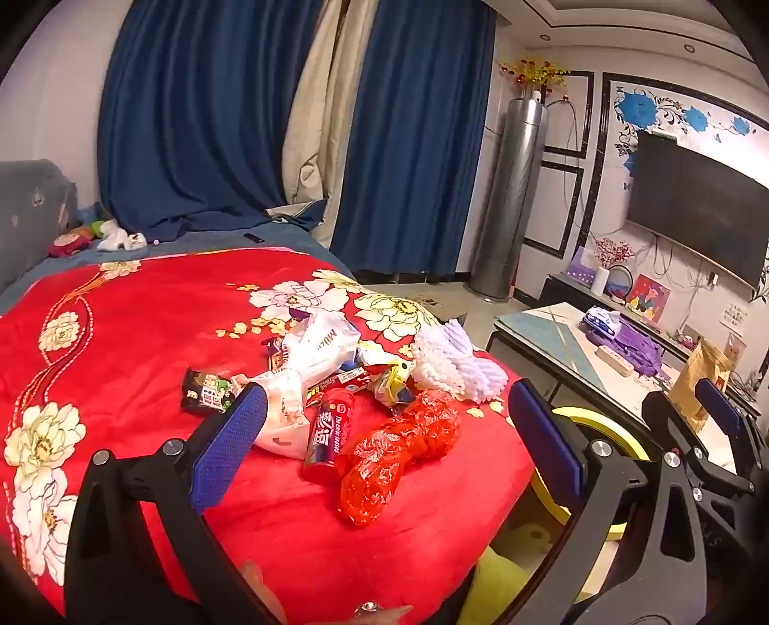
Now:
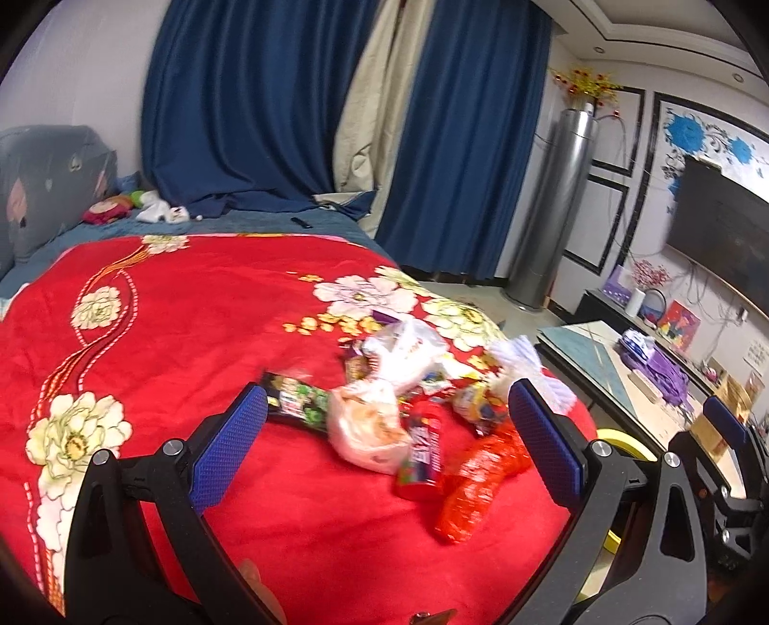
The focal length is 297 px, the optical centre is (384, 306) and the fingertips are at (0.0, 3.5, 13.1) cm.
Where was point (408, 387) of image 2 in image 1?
[323, 376]
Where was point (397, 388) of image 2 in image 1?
[307, 377]
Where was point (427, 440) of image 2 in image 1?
[330, 423]
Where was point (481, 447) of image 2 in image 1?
[381, 427]
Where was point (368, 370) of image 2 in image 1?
[282, 363]
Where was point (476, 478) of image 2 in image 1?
[371, 458]
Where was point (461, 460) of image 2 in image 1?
[358, 440]
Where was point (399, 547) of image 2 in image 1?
[300, 529]
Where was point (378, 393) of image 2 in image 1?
[284, 382]
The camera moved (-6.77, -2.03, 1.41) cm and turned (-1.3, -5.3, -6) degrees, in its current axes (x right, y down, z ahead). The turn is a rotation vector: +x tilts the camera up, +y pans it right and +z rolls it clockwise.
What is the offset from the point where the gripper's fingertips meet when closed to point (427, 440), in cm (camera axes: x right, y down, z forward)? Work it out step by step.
Same point in image 1: (330, 423)
Lens distortion: too large to triangulate
Depth by eye ≈ 22.2 cm
Right of the camera ≈ 3.5 cm
Down from the camera ≈ 10.9 cm
Offset = (right, down, depth) - fingertips = (3.5, 10.9, 22.2) - (0.0, 3.5, 13.1) = (3.5, 7.4, 9.1) cm
Would closing now pinch that exact spot? no
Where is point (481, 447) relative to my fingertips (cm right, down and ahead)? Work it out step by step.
Same point in image 1: (381, 427)
Lens distortion: too large to triangulate
Depth by eye ≈ 19.9 cm
Right of the camera ≈ 7.4 cm
Down from the camera ≈ 10.7 cm
Offset = (right, down, depth) - fingertips = (7.4, 10.7, 19.9) - (0.0, 3.5, 13.1) = (7.4, 7.2, 6.8) cm
Would closing now pinch that exact spot? no
